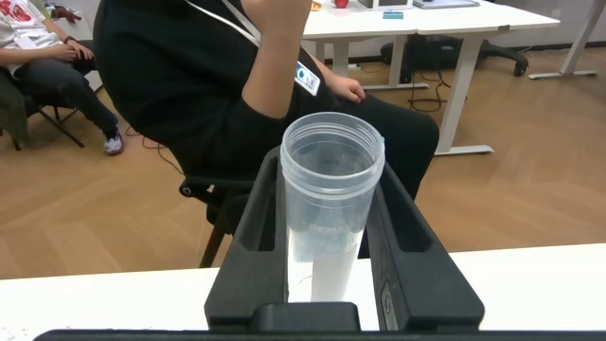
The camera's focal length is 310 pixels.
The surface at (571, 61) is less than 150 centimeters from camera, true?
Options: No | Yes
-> No
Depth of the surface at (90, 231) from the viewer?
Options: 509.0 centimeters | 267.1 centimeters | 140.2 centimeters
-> 140.2 centimeters
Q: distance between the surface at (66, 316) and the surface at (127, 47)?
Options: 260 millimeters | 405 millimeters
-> 405 millimeters
